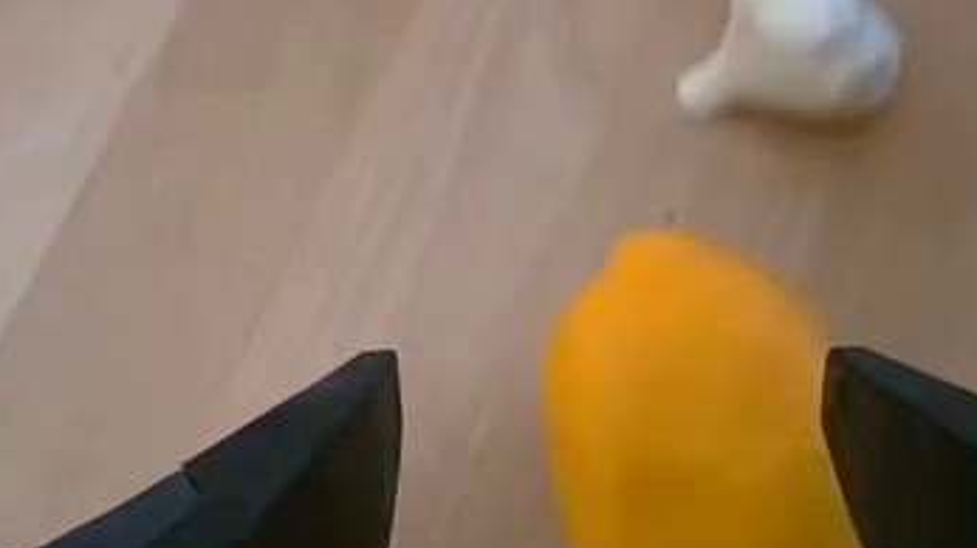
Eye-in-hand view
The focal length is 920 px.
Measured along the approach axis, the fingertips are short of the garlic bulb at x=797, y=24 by 6.4 cm.
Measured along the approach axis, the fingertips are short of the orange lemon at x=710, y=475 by 2.4 cm.
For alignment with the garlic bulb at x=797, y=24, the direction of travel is right.
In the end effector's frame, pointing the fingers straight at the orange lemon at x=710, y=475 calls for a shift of 1.9 cm to the right and 2.7 cm down.
